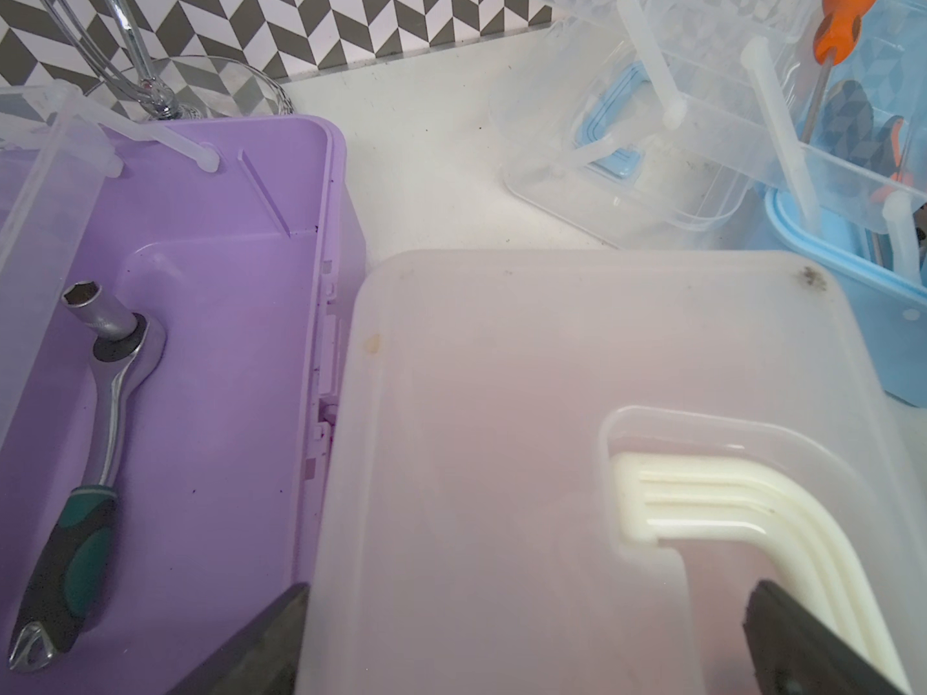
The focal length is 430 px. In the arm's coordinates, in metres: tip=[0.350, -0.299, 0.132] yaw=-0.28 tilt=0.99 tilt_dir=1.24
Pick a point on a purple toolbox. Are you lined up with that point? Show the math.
Purple toolbox: pixel (232, 250)
Spot straight below the gripper: (484, 594)
Gap right in the picture ≈ -0.161 m
Gap up in the picture ≈ 0.179 m
Picture right, in the arm's axes = (cos(yaw), sin(yaw)) = (cos(-0.28), sin(-0.28)) = (0.961, -0.276)
Picture up, in the arm's axes = (-sin(yaw), cos(yaw)) = (0.276, 0.961)
Move = gap right × picture right + gap up × picture up = -0.161 × (0.961, -0.276) + 0.179 × (0.276, 0.961) = (-0.105, 0.216) m
New position = tip + move = (0.350, -0.299) + (-0.105, 0.216) = (0.245, -0.083) m
Length of the move = √((-0.105)² + 0.216²) = 0.240 m
Lined up (within 0.02 m)? 0.240 ≥ 0.02, so no
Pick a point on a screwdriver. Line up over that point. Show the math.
Screwdriver: pixel (840, 19)
Spot straight below the gripper: (484, 594)
Gap right in the picture ≈ 0.194 m
Gap up in the picture ≈ 0.264 m
Picture right, in the arm's axes = (cos(yaw), sin(yaw)) = (cos(-0.28), sin(-0.28)) = (0.961, -0.276)
Picture up, in the arm's axes = (-sin(yaw), cos(yaw)) = (0.276, 0.961)
Move = gap right × picture right + gap up × picture up = 0.194 × (0.961, -0.276) + 0.264 × (0.276, 0.961) = (0.259, 0.200) m
New position = tip + move = (0.350, -0.299) + (0.259, 0.200) = (0.609, -0.099) m
Length of the move = √(0.259² + 0.200²) = 0.327 m
Lined up already (within 0.02 m)? 0.327 ≥ 0.02, so no
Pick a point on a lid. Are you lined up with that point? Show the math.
Lid: pixel (534, 369)
Spot straight below the gripper: (484, 594)
Gap right in the picture ≈ 0.010 m
Gap up in the picture ≈ 0.051 m
Picture right, in the arm's axes = (cos(yaw), sin(yaw)) = (cos(-0.28), sin(-0.28)) = (0.961, -0.276)
Picture up, in the arm's axes = (-sin(yaw), cos(yaw)) = (0.276, 0.961)
Move = gap right × picture right + gap up × picture up = 0.010 × (0.961, -0.276) + 0.051 × (0.276, 0.961) = (0.024, 0.046) m
New position = tip + move = (0.350, -0.299) + (0.024, 0.046) = (0.374, -0.253) m
Length of the move = √(0.024² + 0.046²) = 0.052 m
Lined up (within 0.02 m)? 0.052 ≥ 0.02, so no
